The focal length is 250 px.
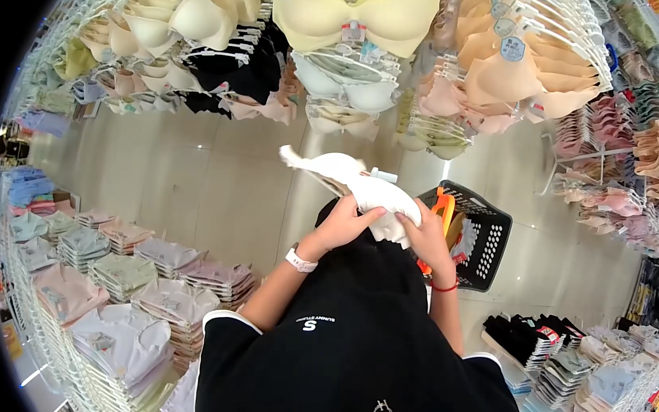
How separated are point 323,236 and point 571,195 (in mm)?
1407

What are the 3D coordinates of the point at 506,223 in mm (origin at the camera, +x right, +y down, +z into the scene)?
(809, 70, 933)

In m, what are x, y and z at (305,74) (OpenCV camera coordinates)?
(-0.081, -0.380, 0.643)

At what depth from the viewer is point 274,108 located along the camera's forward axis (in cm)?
97.7

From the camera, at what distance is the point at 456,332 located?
354 mm

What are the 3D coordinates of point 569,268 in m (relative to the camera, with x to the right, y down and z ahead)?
(2.008, 0.497, 1.300)

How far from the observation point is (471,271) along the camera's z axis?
1.078m

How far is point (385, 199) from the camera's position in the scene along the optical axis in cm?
36.6

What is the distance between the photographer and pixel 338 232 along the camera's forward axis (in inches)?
14.14

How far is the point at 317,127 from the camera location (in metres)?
1.041

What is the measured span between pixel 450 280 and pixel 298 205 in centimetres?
117.5

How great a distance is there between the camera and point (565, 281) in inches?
50.70

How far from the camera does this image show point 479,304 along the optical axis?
4.567ft

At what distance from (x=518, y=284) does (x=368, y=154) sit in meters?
1.418

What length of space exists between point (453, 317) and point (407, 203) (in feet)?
0.713

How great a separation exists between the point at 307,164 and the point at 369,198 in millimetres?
157

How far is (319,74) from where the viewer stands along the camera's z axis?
62.7cm

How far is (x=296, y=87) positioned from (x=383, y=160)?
2.366ft
